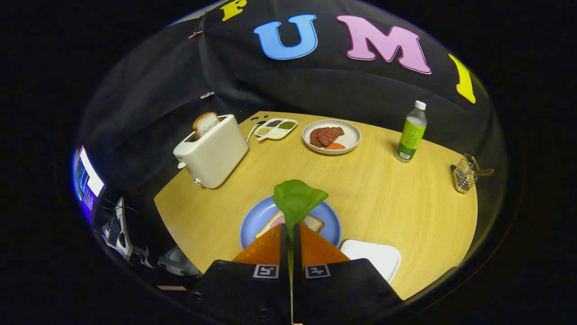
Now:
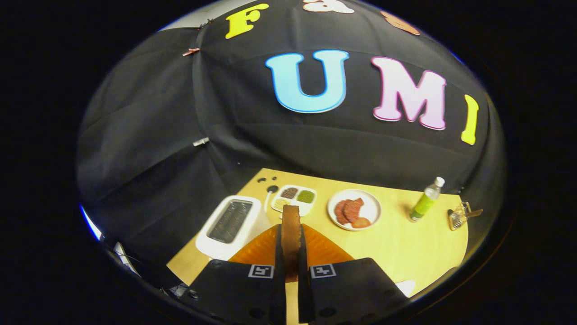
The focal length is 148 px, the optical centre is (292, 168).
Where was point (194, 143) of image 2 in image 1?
[201, 96]
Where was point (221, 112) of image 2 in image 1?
[224, 70]
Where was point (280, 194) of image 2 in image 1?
[265, 125]
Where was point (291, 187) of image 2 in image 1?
[277, 120]
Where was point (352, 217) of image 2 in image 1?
[326, 141]
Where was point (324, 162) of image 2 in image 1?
[310, 101]
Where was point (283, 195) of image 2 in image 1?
[268, 125]
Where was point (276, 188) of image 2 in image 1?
[264, 121]
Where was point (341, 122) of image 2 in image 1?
[320, 64]
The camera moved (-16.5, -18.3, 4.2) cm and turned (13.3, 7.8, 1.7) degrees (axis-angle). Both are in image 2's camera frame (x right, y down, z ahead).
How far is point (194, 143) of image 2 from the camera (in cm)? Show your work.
Match in image 1: (201, 96)
Lens distortion: too large to triangulate
Depth ≈ 74.6 cm
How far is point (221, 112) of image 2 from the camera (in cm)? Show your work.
Match in image 1: (224, 70)
Lens distortion: too large to triangulate
Depth ≈ 73.4 cm
